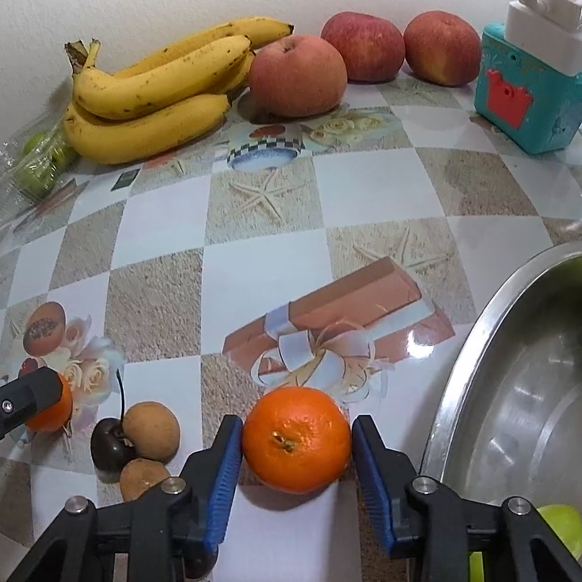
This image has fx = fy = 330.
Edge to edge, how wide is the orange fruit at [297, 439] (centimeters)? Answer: 3.8 cm.
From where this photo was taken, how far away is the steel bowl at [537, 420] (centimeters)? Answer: 11.7 cm.
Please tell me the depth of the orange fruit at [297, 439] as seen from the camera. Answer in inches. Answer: 4.1 in.
